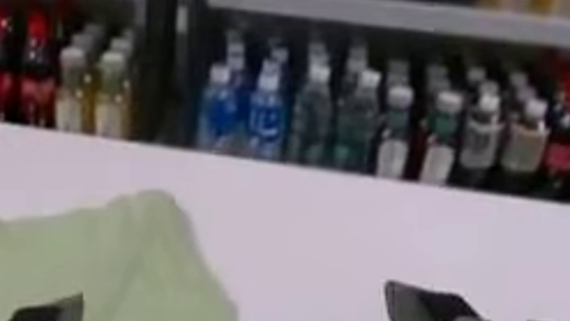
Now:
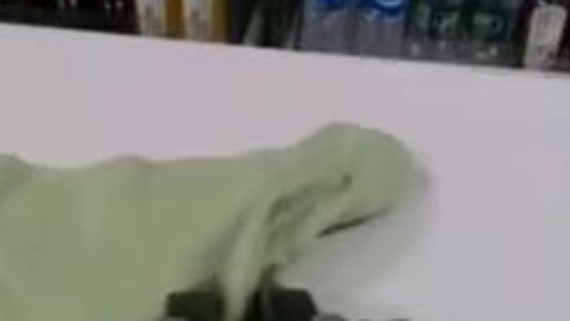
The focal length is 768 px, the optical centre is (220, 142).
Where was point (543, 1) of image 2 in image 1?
[389, 137]
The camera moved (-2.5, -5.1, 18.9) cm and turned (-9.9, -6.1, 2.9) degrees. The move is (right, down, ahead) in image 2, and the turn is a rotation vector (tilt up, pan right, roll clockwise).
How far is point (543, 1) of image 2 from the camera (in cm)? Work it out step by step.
Match in image 1: (389, 137)
Lens distortion: small
Corrected for the turn = (389, 137) rotated by (9.9, 6.1, -2.9) degrees = (477, -11)
Shift in x = 477 - 543 = -66 px
Pixels from centre = 477 - 220 = 257 px
Depth = (focal length * move right - pixels from centre * move ahead) / shift = (768 * (-2.5) - 257 * 18.9) / (-66) = (-1920 - 4857.3) / (-66) = -6777.3 / (-66) = 102.7 cm
